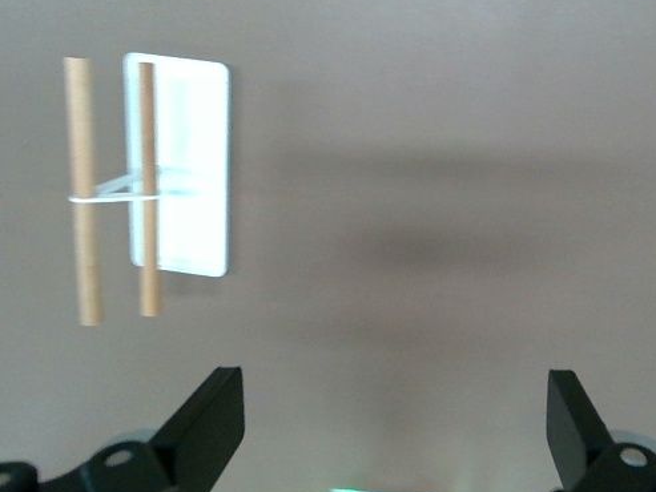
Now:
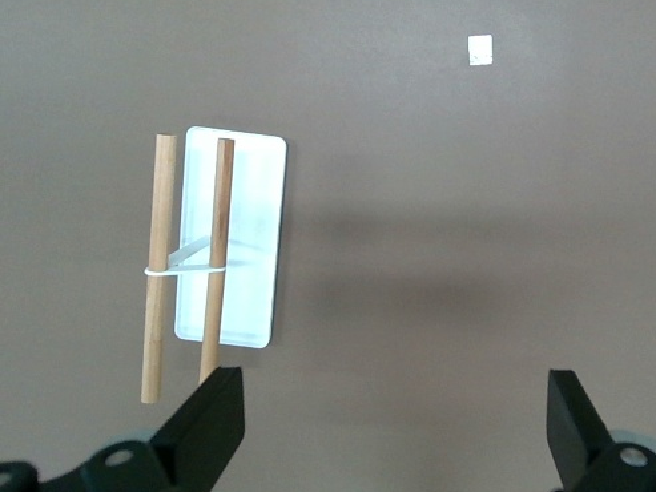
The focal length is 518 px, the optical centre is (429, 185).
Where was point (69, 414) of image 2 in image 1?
[44, 335]
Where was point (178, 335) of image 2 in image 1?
[137, 263]
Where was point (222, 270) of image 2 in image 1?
[155, 198]
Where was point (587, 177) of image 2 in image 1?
[546, 103]
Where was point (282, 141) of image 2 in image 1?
[224, 67]
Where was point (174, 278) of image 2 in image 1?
[129, 207]
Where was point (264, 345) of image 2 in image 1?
[221, 274]
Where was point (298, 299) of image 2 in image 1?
[251, 229]
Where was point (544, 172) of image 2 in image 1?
[500, 97]
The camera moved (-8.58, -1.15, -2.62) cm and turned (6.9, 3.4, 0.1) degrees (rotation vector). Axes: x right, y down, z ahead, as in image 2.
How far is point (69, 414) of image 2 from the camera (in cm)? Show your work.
Match in image 1: (44, 335)
Lens distortion: small
Corrected for the turn = (44, 335) rotated by (-6.9, -3.4, -0.1) degrees = (-25, 416)
Disparity in x = -25 - 69 = -94 px
Pixels from centre = -25 - 429 = -454 px
Depth = (focal length * move right - pixels from centre * move ahead) / disparity = (518 * (-8.58) - (-454) * (-2.62)) / (-94) = (-4444.44 - 1189.48) / (-94) = -5633.92 / (-94) = 59.9 cm
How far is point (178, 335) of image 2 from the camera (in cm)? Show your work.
Match in image 1: (137, 263)
Lens distortion: small
Corrected for the turn = (137, 263) rotated by (-6.9, -3.4, -0.1) degrees = (87, 333)
Disparity in x = 87 - 178 = -91 px
Pixels from centre = 87 - 429 = -342 px
Depth = (focal length * move right - pixels from centre * move ahead) / disparity = (518 * (-8.58) - (-342) * (-2.62)) / (-91) = (-4444.44 - 896.04) / (-91) = -5340.48 / (-91) = 58.7 cm
